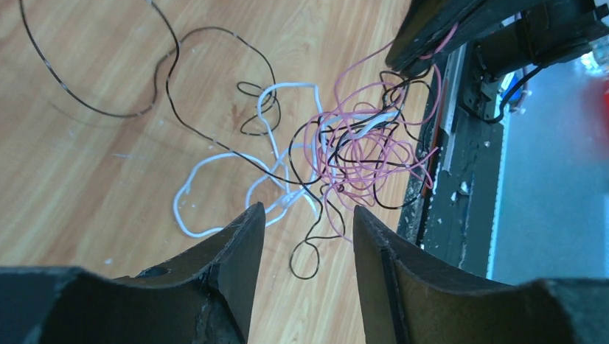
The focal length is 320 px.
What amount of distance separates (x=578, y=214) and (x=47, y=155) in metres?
0.736

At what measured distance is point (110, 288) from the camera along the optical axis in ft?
0.127

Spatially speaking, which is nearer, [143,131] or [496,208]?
[143,131]

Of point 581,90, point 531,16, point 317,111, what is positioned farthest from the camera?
point 581,90

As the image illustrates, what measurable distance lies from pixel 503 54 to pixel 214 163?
16.28 inches

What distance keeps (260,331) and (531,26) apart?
17.99 inches

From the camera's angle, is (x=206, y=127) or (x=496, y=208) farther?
(x=496, y=208)

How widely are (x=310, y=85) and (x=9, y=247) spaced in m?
0.257

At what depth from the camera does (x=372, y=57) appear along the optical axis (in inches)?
14.48

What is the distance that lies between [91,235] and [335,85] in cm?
25.0

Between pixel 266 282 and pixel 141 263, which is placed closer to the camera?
pixel 141 263

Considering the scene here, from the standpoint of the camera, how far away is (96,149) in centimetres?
22.1

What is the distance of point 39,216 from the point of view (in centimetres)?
20.0

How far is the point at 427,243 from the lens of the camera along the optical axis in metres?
0.358

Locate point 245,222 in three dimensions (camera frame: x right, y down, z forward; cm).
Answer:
(-2.1, 1.8, 11.5)

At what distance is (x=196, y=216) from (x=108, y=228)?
0.058 metres

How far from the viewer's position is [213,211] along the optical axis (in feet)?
0.828

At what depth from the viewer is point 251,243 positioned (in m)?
0.112

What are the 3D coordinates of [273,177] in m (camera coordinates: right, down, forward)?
(-0.027, 0.005, 0.282)

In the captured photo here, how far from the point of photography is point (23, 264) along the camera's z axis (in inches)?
7.59

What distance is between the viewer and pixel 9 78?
0.205 metres

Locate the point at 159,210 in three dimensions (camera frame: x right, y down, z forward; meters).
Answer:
(-0.106, 0.028, 0.233)

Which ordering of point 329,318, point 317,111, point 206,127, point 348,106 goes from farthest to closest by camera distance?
point 348,106
point 317,111
point 329,318
point 206,127
